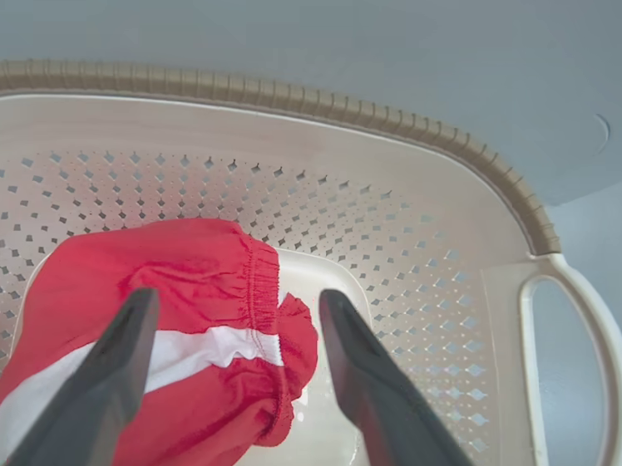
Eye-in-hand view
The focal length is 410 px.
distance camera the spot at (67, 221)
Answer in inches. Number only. 8.3
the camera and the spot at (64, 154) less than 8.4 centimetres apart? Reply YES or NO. NO.
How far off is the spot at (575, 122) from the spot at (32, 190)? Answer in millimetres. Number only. 293
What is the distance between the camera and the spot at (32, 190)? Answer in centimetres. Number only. 18.0
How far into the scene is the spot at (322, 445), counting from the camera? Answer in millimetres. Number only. 259
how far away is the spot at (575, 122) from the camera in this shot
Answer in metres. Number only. 0.246
